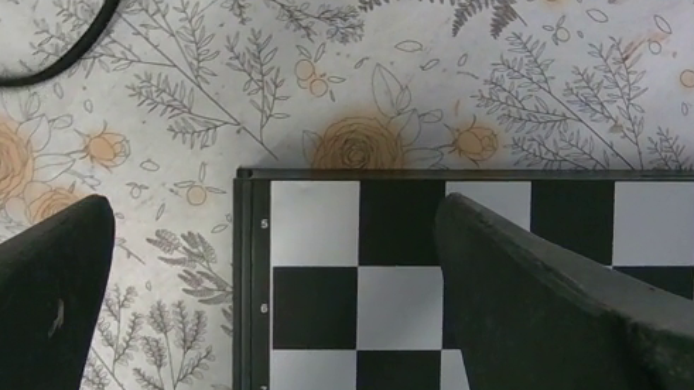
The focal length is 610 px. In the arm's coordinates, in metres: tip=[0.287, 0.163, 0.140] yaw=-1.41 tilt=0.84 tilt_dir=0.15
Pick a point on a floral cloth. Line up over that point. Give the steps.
Floral cloth: at (602, 16)
Where the gripper would land: (273, 165)
Gap right in the picture ≈ 0.156 m
Gap up in the picture ≈ 0.068 m
Picture right, in the arm's axes = (cos(yaw), sin(yaw)) = (cos(-1.41), sin(-1.41)) = (0.160, -0.987)
Picture up, in the arm's axes = (-sin(yaw), cos(yaw)) = (0.987, 0.160)
Move = gap right × picture right + gap up × picture up = 0.156 × (0.160, -0.987) + 0.068 × (0.987, 0.160) = (0.092, -0.143) m
Target = tip + move = (0.287, 0.163) + (0.092, -0.143) = (0.379, 0.020) m
Length of the move = √(0.092² + (-0.143)²) = 0.170 m
Lined up to begin with (within 0.02 m)? 0.170 ≥ 0.02, so no
